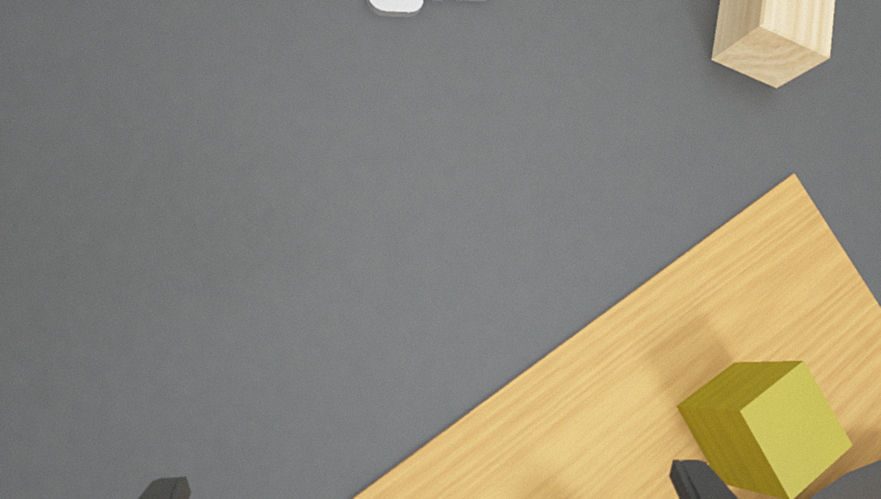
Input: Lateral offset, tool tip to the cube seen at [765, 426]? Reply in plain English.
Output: I'd say 0.111 meters to the right.
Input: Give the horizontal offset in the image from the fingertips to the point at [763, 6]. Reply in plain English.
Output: Around 0.138 meters to the right.
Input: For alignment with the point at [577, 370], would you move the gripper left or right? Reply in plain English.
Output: The answer is right.
